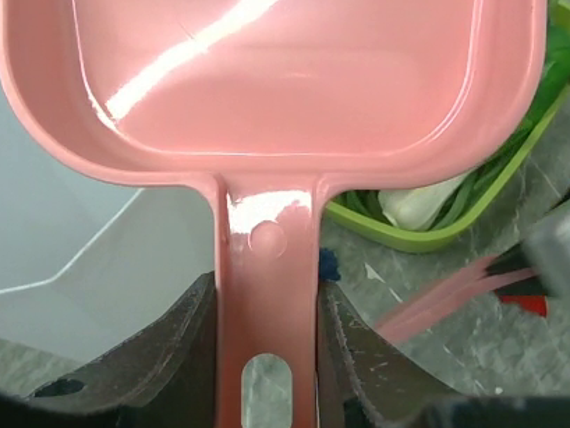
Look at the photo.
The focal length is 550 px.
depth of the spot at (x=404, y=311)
33.8 centimeters.
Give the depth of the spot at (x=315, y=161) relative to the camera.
16.0 centimeters.
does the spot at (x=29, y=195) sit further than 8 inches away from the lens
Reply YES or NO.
YES.
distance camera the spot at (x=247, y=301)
13.6 centimeters.
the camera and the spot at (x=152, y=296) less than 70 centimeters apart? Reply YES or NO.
YES.
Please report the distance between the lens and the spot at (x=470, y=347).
50.0 centimeters.
